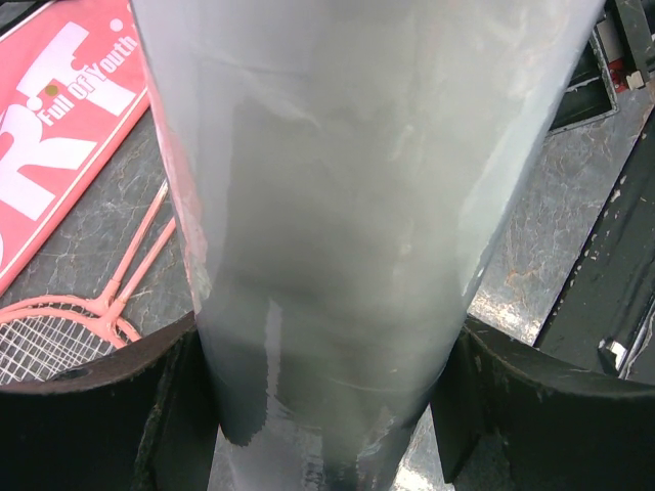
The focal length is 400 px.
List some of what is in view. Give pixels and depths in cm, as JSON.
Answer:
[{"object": "tube", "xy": [338, 205], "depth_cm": 6.2}]

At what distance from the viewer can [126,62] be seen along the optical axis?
1.235ft

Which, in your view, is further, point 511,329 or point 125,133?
point 125,133

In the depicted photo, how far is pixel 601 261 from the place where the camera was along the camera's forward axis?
1.070 feet

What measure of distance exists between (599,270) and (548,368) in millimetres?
305

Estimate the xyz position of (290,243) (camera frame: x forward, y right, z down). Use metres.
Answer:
(0.067, -0.007, 0.000)

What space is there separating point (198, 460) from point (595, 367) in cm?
31.5

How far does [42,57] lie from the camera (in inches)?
14.76

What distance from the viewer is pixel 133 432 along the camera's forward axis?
0.237ft

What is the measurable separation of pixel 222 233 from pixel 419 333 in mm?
44

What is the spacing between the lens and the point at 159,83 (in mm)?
62

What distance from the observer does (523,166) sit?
0.229ft

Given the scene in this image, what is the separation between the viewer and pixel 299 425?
9.5 cm

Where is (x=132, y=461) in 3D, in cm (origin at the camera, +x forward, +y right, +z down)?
(7.2, -3.6, 3.9)

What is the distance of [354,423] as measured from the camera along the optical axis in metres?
0.095

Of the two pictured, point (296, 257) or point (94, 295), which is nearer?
point (296, 257)

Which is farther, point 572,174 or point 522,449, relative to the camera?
point 572,174

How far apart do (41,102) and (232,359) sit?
0.401 meters
